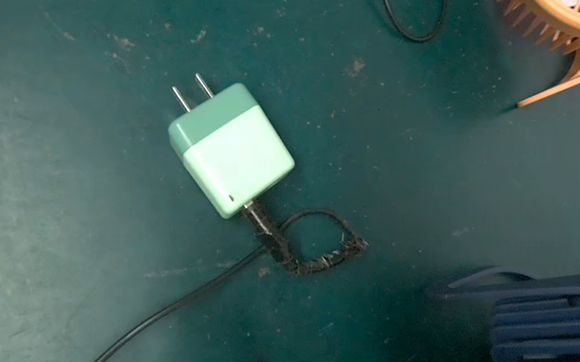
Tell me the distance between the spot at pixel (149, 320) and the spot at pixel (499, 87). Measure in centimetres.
26.8cm
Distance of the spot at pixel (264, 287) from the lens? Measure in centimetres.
19.4cm
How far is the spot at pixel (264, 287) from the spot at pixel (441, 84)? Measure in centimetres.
17.2cm
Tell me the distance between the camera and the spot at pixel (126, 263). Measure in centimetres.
17.6cm
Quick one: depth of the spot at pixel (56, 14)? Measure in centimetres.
18.6cm
